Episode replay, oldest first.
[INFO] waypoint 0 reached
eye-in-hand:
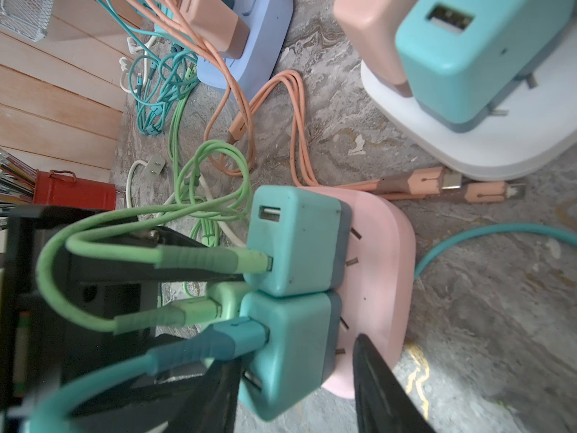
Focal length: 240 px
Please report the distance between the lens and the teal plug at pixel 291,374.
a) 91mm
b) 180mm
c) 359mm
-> a
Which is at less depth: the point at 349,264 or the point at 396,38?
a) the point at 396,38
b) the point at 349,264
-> a
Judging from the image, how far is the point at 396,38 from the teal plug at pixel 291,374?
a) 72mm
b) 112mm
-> b
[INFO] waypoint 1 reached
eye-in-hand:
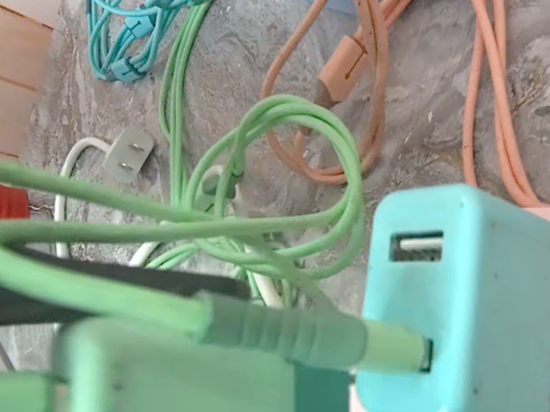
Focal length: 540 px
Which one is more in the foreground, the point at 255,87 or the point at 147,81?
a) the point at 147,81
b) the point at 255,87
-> b
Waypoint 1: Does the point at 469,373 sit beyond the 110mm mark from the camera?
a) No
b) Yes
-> a
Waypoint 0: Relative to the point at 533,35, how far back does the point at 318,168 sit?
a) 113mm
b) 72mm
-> a
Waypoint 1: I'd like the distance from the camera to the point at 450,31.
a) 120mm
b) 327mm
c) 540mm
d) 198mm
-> d
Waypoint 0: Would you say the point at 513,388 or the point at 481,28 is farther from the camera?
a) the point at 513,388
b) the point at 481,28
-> a
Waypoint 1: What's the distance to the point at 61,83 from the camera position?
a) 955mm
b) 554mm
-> b
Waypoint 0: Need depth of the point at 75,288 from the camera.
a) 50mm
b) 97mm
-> b
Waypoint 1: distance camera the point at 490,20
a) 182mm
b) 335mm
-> a
